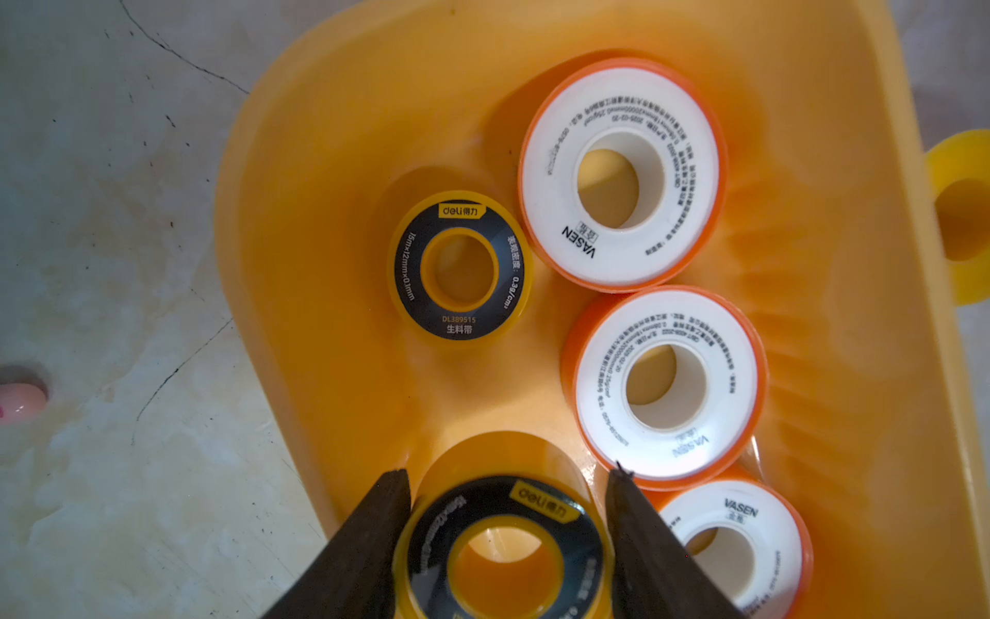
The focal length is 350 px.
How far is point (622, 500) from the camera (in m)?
0.08
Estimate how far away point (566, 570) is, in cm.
7.9
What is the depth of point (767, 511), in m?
0.13
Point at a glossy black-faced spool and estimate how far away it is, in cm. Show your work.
Position in the image: (536, 504)
Endpoints: (407, 525), (604, 525)
Apparent size = 604 − 407 = 197 px
Actual size ≈ 4.4 cm
Depth = focal length × actual size / apparent size = 350 × 4.4 / 197 = 7.8 cm
